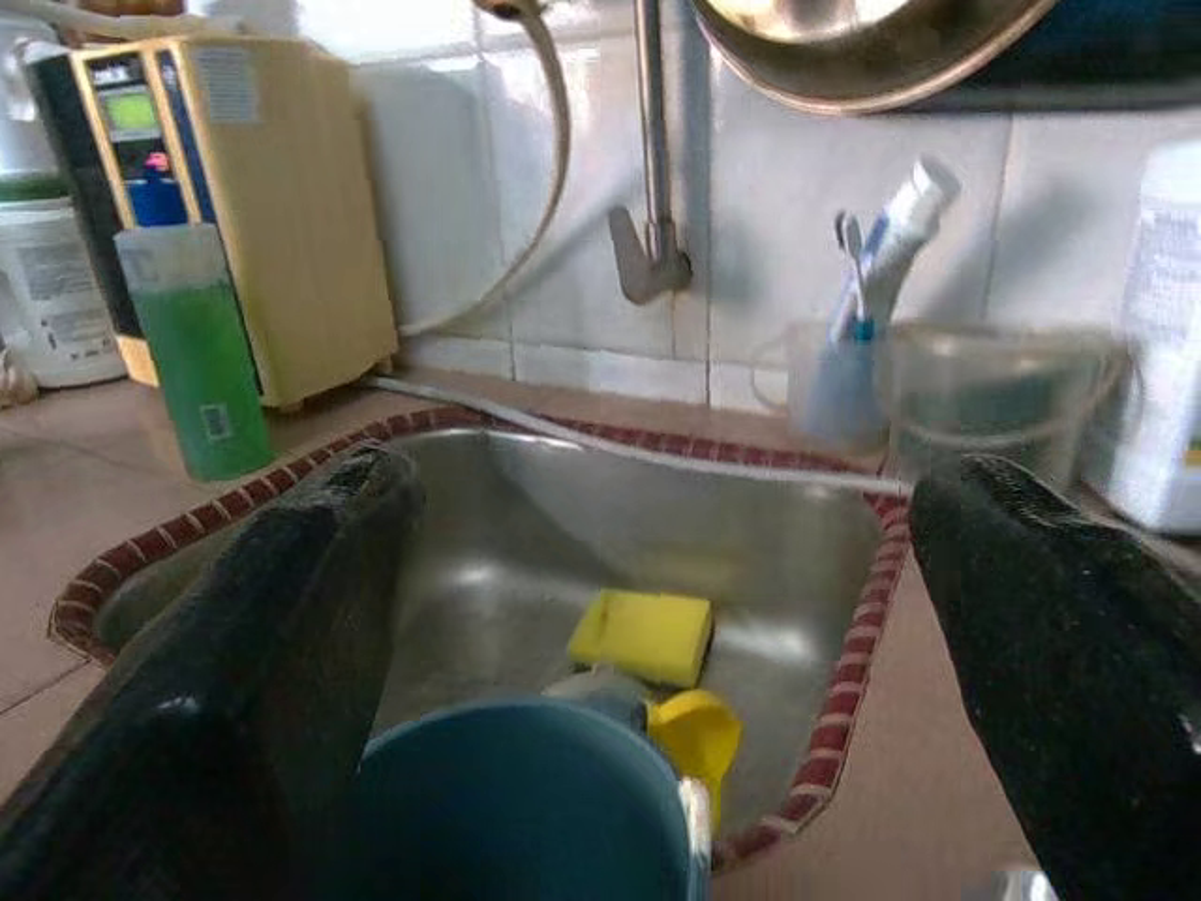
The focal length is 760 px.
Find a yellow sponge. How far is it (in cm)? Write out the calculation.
Position in the image: (652, 637)
Endpoints: (584, 615), (705, 648)
Size in pixels = sqrt((705 - 584)**2 + (648 - 615)**2) = 125 px
True size ~ 9.5 cm
Depth = focal length * true size / size in pixels = 760 * 9.5 / 125 = 57.8 cm
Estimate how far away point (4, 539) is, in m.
0.478
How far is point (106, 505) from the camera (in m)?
0.511
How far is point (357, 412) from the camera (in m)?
0.638
